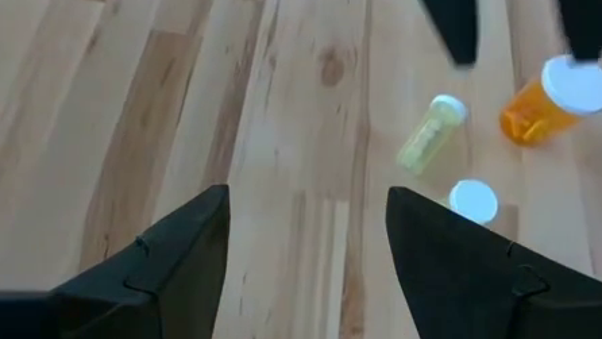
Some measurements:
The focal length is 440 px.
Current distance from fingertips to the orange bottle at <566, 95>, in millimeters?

255 mm

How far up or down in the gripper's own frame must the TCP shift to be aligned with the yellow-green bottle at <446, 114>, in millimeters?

down 44 mm

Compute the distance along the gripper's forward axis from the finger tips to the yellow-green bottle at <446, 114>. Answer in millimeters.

218 mm

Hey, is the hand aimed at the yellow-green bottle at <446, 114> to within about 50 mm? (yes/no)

no

